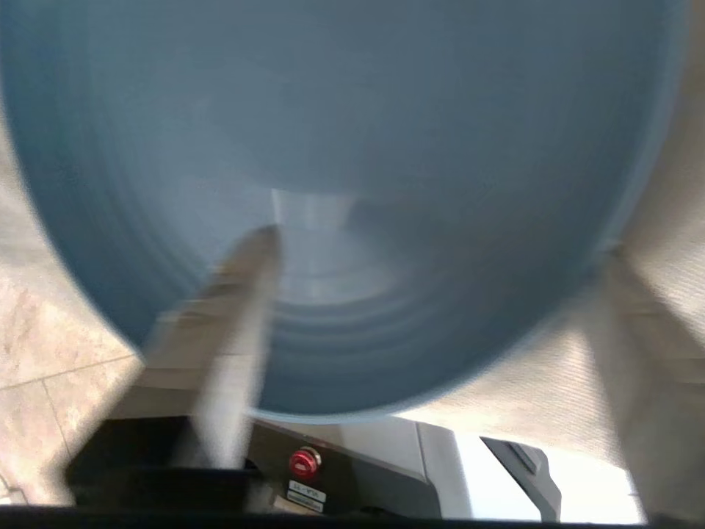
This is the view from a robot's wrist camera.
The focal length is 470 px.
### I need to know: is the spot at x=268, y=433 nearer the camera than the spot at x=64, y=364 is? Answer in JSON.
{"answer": true}

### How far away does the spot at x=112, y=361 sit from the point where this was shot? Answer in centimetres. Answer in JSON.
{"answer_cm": 95.7}

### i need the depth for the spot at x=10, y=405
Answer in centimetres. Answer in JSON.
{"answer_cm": 107.2}

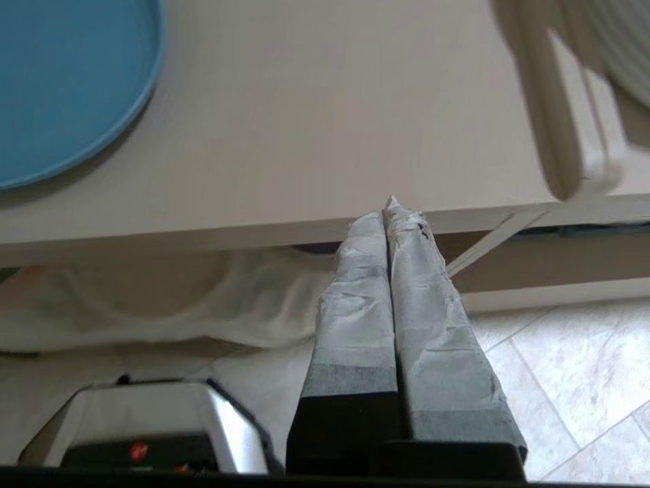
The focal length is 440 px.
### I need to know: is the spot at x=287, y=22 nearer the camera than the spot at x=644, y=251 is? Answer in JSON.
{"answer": true}

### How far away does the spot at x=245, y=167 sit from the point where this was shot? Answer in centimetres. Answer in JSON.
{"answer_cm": 27.9}

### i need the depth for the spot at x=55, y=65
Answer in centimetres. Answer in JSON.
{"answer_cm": 29.0}

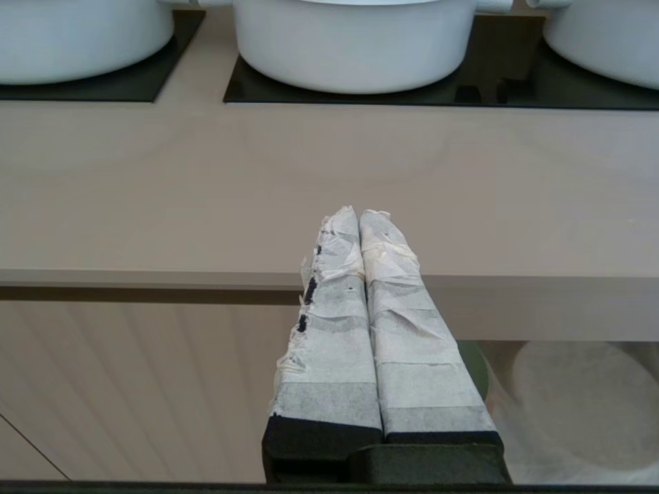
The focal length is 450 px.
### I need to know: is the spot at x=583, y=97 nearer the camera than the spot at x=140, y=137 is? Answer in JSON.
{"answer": false}

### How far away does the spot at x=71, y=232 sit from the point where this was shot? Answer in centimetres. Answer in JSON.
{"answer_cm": 36.2}

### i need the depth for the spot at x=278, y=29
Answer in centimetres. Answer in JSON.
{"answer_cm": 47.1}

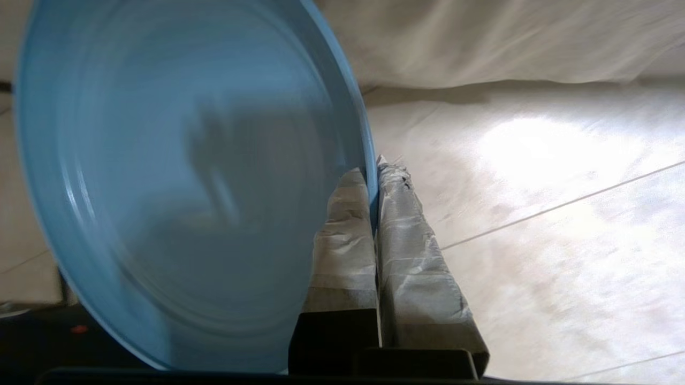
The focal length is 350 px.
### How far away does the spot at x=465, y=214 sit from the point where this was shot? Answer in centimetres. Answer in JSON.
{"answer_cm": 71.4}

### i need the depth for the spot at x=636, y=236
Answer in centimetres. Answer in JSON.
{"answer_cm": 64.3}

